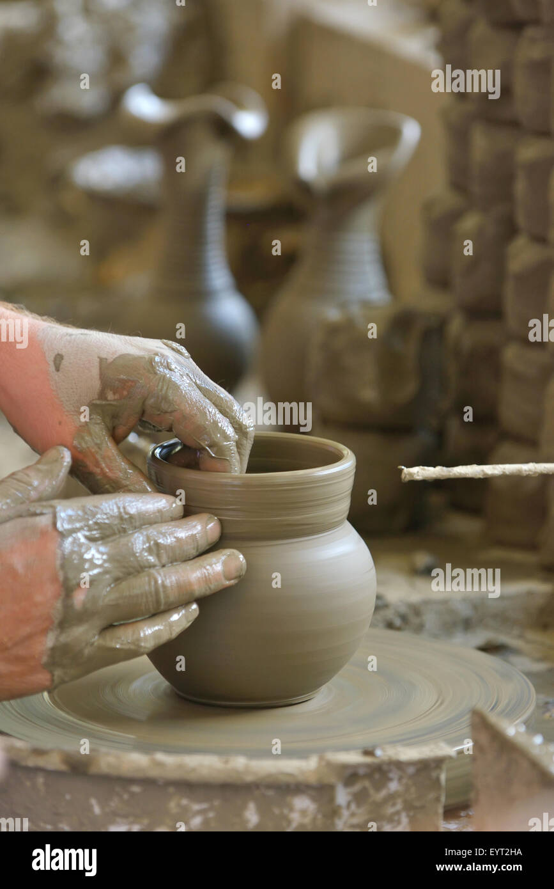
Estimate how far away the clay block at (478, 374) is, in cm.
373.4
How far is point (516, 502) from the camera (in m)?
3.457
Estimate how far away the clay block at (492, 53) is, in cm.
348.0
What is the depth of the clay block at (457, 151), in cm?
391.2
